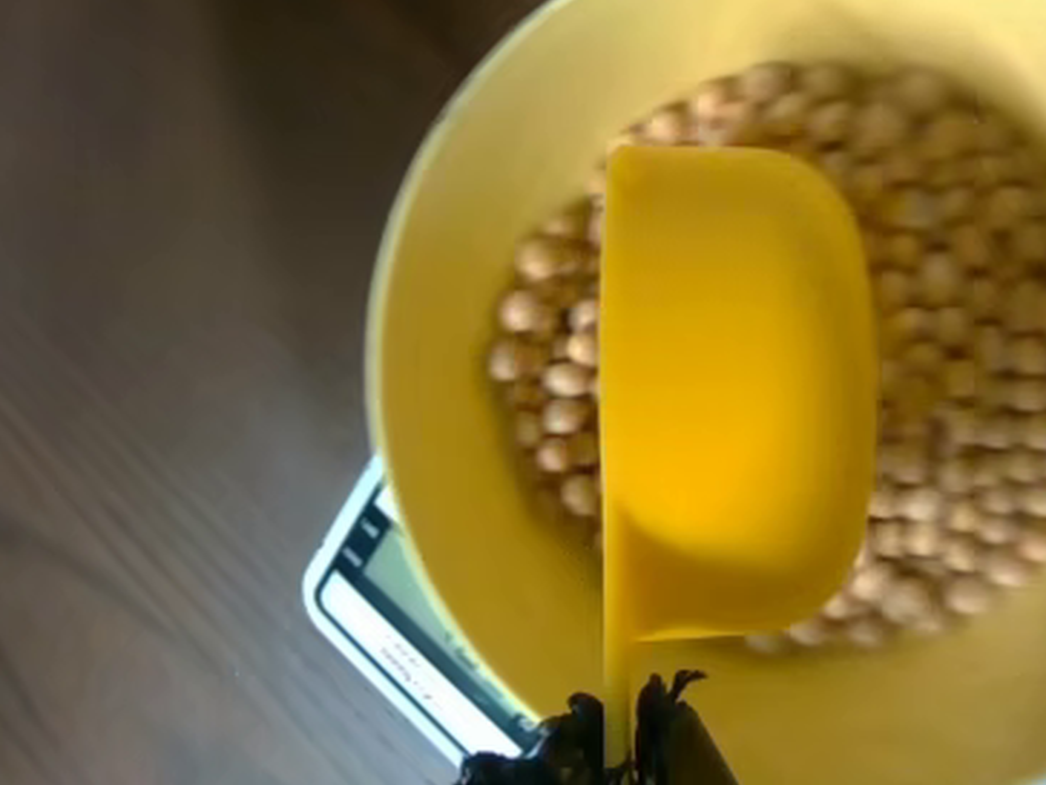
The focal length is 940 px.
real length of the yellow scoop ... 5.8 cm
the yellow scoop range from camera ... 10.2 cm
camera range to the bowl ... 14.1 cm
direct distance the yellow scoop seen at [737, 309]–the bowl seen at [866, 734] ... 7.4 cm
